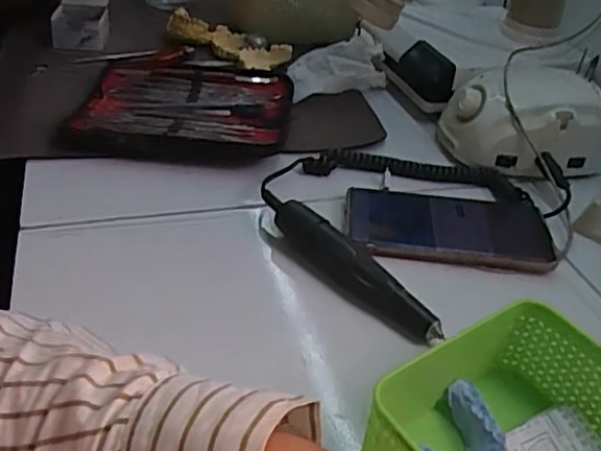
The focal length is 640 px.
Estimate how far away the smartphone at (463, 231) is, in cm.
50.9
